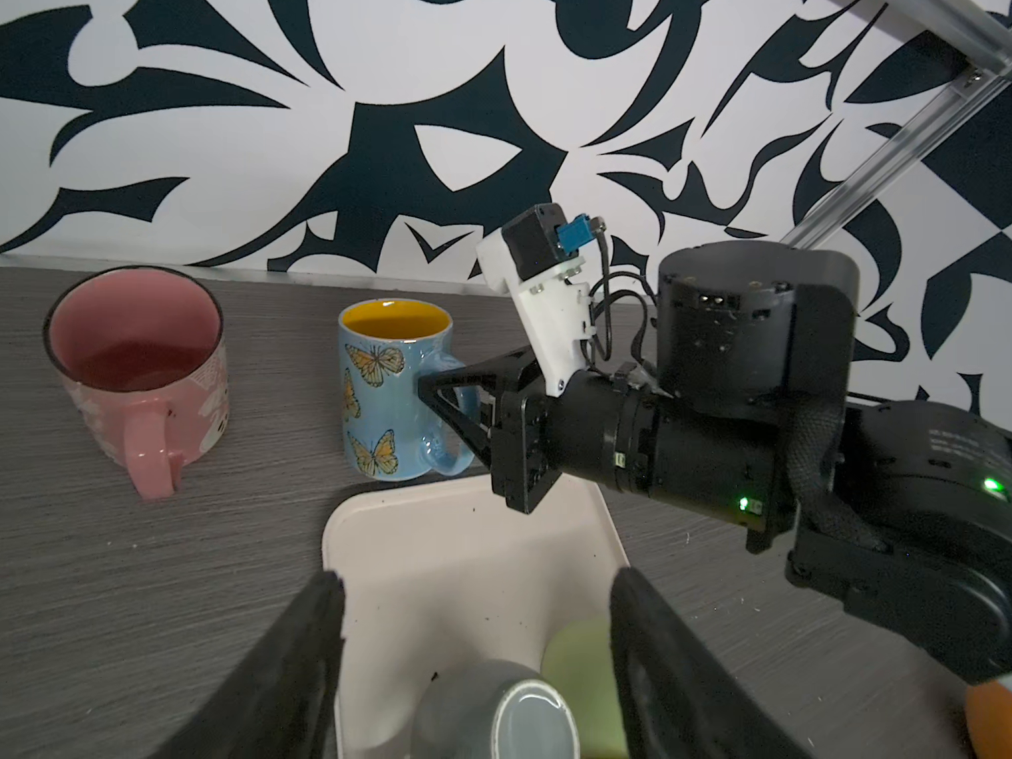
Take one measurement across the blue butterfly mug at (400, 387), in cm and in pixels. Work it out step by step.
Physical span ~ 12.5 cm
Endpoints: (390, 299), (411, 478)
Span in the image = sqrt((411 - 390)**2 + (478 - 299)**2) = 180 px
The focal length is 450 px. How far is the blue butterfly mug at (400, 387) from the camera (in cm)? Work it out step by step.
Distance from the camera = focal length * physical span / span in the image = 450 * 12.5 / 180 = 31.2 cm
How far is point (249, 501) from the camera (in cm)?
33.9
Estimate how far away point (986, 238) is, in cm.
55.8
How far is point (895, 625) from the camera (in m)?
0.160
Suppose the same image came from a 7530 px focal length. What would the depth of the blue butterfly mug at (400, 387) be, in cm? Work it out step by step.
Distance from the camera = focal length * physical span / span in the image = 7530 * 12.5 / 180 = 522.9 cm
